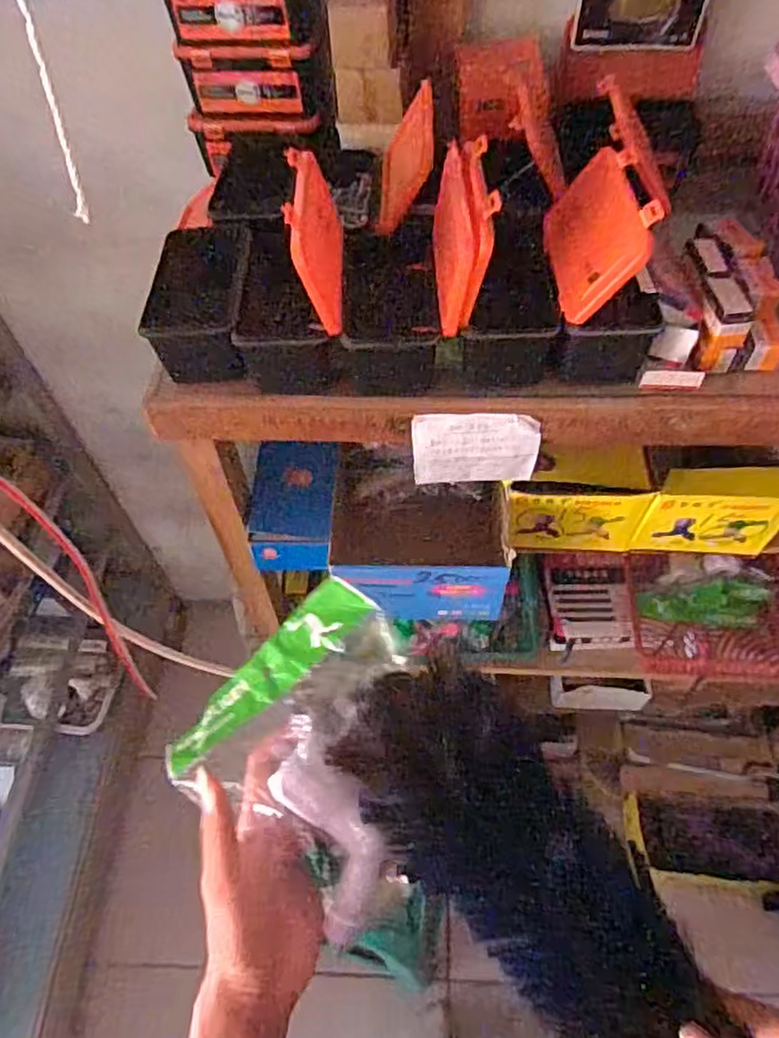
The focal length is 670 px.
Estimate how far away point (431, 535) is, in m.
0.708
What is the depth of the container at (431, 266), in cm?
54.2
